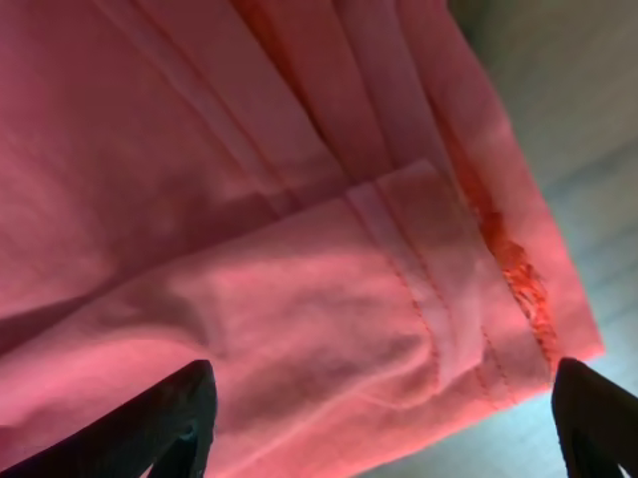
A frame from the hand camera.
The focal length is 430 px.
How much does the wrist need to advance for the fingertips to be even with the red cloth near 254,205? 2.5 centimeters
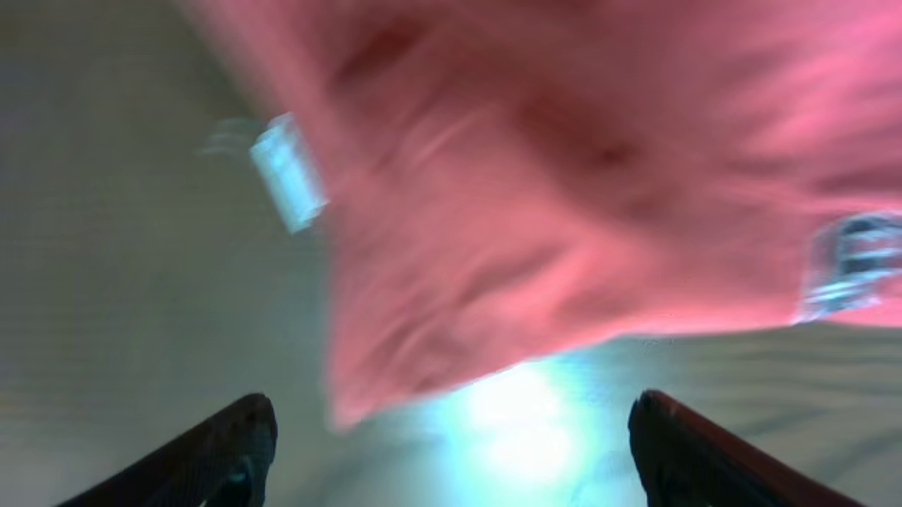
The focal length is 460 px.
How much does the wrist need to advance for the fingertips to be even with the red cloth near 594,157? 7.8 centimeters
